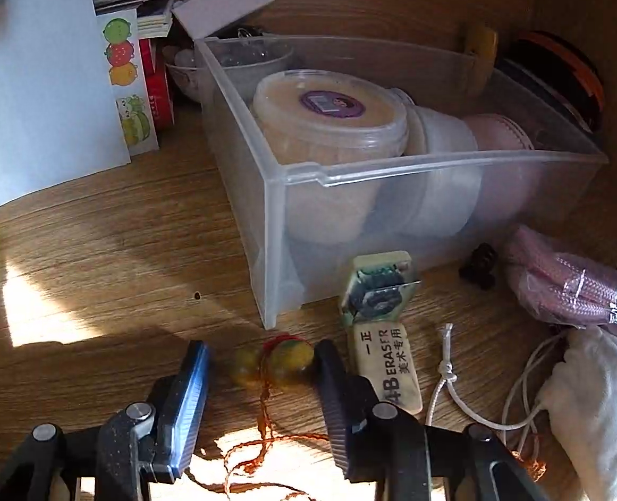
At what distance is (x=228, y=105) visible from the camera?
0.10 m

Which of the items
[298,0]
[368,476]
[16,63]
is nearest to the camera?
[368,476]

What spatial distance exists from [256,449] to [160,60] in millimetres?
233

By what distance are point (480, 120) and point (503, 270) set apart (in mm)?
83

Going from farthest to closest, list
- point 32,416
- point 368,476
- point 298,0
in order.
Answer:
point 298,0, point 32,416, point 368,476

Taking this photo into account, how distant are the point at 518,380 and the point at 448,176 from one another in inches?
4.19

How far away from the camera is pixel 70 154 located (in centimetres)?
17.3

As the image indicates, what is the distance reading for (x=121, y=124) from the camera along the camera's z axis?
179 mm

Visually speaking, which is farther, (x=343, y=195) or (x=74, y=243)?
(x=74, y=243)

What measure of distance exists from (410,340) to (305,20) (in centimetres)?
30.9

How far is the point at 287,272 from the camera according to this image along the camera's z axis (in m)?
0.11

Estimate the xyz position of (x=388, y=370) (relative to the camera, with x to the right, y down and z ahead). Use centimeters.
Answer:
(3.1, 4.5, 11.6)

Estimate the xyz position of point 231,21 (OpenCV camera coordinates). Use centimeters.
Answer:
(-5.0, -17.2, 19.5)

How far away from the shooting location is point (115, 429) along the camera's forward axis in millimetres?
59

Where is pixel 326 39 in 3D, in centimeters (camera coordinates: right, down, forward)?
(1.7, -14.8, 19.4)

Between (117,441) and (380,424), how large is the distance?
63mm

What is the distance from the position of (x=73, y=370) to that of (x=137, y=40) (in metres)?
0.19

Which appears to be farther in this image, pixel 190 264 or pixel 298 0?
pixel 298 0

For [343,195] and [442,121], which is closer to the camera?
[343,195]

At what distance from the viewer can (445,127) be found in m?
0.13

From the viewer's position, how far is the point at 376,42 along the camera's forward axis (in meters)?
0.21

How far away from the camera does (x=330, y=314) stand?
0.14 m

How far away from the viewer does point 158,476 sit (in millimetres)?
55
